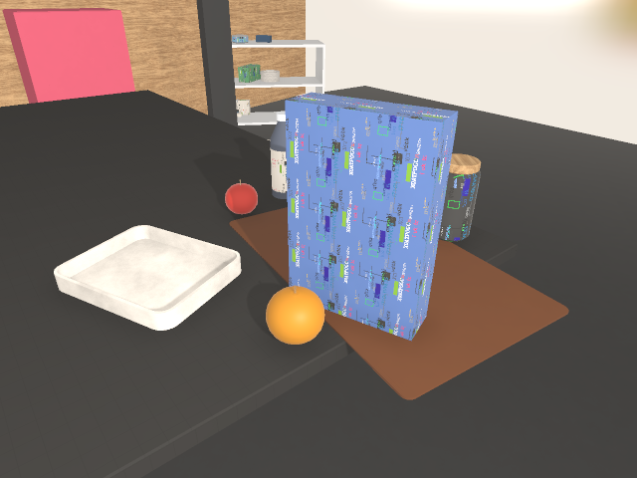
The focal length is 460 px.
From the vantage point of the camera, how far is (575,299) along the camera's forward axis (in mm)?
2119

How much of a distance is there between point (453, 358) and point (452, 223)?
294 millimetres

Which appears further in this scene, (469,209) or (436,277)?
(469,209)

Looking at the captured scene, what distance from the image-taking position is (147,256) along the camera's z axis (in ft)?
2.437

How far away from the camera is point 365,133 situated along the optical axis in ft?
1.593

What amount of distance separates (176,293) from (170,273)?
0.057 m

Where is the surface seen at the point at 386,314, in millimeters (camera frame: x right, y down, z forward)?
(86, 94, 573)

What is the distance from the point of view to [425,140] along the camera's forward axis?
17.92 inches

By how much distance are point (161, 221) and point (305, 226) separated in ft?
1.292

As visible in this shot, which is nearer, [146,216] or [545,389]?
[146,216]

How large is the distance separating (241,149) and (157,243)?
1.745ft

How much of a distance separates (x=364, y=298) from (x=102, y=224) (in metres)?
0.541

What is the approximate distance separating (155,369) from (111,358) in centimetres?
6.1

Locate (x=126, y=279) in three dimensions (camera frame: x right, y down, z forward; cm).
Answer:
(-28.7, 6.0, 68.4)

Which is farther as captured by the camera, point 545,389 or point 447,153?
point 545,389

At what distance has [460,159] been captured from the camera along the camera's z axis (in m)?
0.756

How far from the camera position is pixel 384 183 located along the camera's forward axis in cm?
49.8

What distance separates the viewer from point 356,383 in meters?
1.649

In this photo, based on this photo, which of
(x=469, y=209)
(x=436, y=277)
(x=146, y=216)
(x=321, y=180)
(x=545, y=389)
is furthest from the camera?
(x=545, y=389)

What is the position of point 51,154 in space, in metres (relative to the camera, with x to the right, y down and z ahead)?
(-0.697, -0.219, 1.191)

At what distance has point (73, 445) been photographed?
1.442 ft

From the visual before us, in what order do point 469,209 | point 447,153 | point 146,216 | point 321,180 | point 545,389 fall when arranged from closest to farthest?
point 447,153 < point 321,180 < point 469,209 < point 146,216 < point 545,389

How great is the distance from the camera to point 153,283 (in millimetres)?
676
